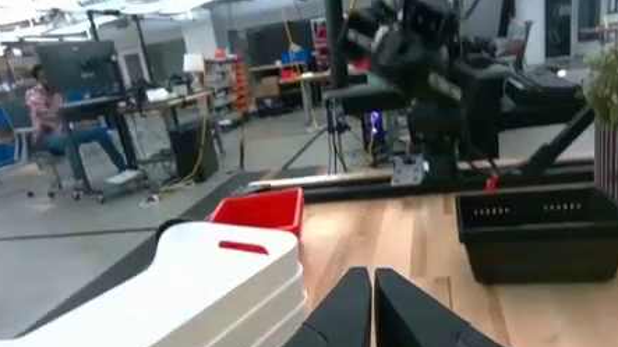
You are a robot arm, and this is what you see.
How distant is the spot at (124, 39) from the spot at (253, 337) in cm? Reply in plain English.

~487.5 cm

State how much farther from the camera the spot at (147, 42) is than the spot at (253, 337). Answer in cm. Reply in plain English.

That's about 427.2 cm.

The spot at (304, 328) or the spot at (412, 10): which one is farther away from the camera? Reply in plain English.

The spot at (412, 10) is further.

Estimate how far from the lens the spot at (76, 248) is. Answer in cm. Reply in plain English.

Approximately 290.2 cm.

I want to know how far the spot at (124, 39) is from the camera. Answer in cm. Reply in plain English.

461.5 cm, roughly.

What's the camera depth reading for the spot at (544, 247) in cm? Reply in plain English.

It's roughly 40.2 cm from the lens.

